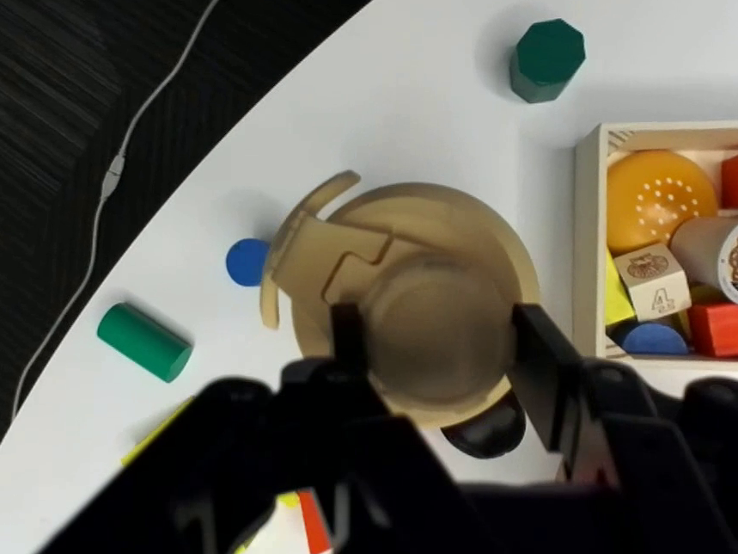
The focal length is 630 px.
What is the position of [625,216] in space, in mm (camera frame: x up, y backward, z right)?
(35, -381, 149)

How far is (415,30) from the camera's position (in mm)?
410

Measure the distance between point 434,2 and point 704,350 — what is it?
0.26m

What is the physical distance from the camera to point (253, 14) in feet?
3.49

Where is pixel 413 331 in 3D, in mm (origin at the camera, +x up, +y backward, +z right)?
(-14, -161, 11)

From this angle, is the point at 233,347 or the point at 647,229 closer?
the point at 647,229

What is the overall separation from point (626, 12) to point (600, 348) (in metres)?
0.21

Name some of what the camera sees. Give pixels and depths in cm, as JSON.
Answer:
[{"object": "green cylinder", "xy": [143, 342], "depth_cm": 40.1}, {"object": "green octagonal block", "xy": [548, 58], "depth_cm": 37.2}, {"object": "open wooden tray", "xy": [591, 246], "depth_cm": 35.9}, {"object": "lid", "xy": [438, 325], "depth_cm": 16.1}]

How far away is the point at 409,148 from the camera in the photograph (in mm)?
413

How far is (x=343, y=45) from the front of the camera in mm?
414

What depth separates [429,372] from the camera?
0.16 m

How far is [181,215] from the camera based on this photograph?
0.42 metres

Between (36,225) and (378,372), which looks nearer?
(378,372)

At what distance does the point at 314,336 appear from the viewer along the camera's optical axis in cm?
18.0

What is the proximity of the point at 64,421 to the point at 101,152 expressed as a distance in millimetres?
793

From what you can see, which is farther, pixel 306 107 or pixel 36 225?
pixel 36 225

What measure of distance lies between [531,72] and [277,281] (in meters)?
0.26

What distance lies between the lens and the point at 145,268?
0.42 meters
